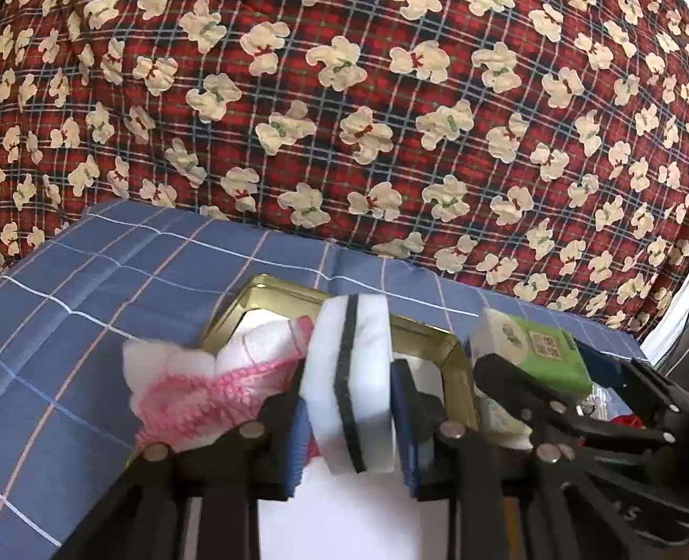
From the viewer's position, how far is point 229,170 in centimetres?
40.6

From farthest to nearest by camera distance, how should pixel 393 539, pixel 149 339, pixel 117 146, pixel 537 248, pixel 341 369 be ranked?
pixel 537 248 → pixel 117 146 → pixel 149 339 → pixel 393 539 → pixel 341 369

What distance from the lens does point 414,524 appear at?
160 mm

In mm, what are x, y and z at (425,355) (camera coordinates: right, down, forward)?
(76, 71, 290)

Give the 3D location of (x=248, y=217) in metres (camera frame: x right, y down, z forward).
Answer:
(-0.142, -0.093, 0.457)

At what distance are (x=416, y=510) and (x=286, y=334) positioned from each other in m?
0.156

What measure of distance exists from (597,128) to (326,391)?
55.3 centimetres

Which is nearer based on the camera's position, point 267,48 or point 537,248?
point 267,48

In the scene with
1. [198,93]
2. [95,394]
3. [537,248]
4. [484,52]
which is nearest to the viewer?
[95,394]

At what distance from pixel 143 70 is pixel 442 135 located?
41.8 cm

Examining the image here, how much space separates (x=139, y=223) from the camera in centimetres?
37.9

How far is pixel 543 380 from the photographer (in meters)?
0.127

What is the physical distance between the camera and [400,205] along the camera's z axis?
1.423 ft

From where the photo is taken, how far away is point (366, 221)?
0.450m

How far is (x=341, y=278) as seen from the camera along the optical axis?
405mm

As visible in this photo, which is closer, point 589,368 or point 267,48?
point 589,368

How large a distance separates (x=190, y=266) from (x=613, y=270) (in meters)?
0.744

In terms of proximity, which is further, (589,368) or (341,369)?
(589,368)

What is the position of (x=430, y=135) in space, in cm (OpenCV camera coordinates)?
(10.9, -18.6, 37.2)

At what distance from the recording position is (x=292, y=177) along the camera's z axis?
0.410 metres

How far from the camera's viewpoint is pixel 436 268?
1.676 ft

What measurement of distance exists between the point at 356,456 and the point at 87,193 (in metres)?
0.617

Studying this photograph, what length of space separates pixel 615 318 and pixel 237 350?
0.815m
